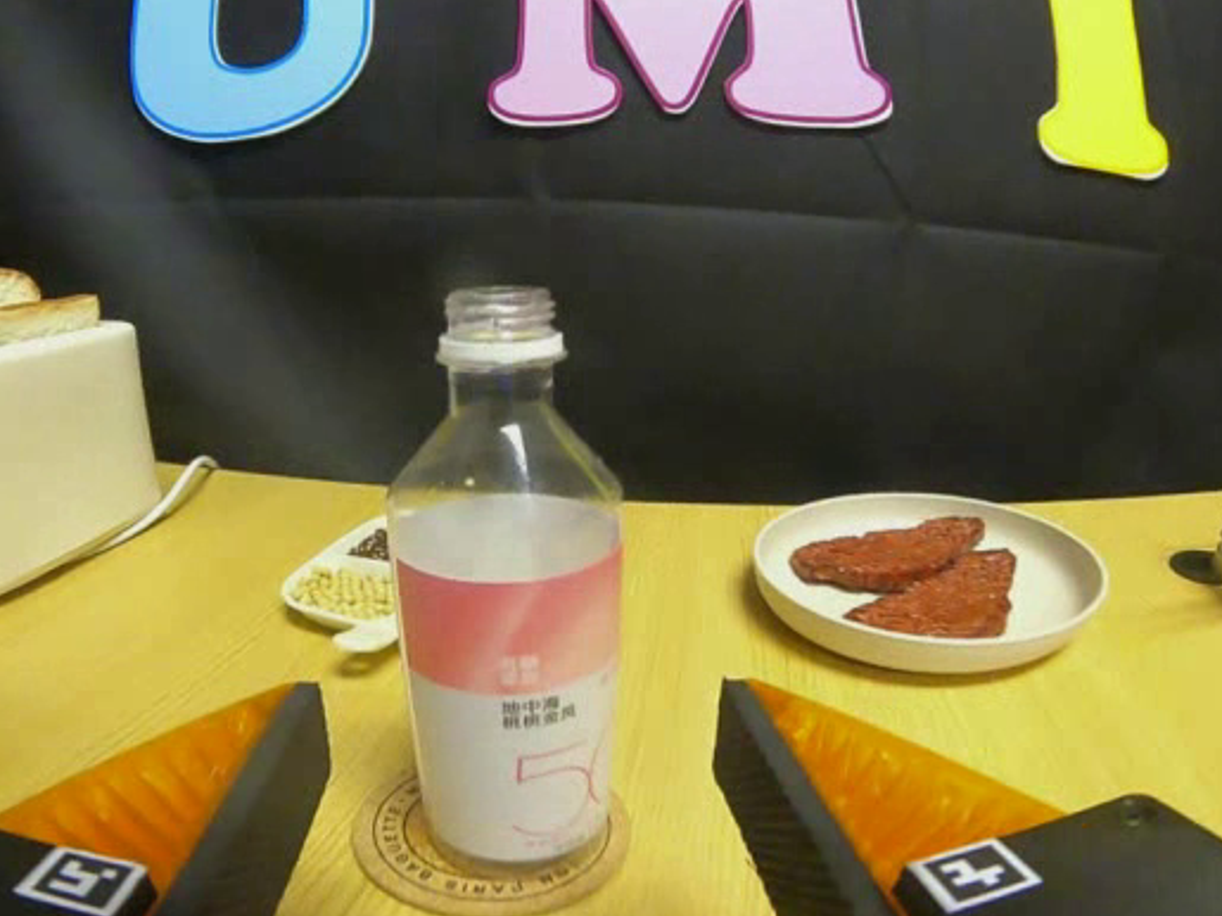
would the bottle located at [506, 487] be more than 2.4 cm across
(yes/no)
yes
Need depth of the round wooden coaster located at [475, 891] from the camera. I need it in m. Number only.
0.171
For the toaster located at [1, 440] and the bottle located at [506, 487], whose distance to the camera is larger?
toaster
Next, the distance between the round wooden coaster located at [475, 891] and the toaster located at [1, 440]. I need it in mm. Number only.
398
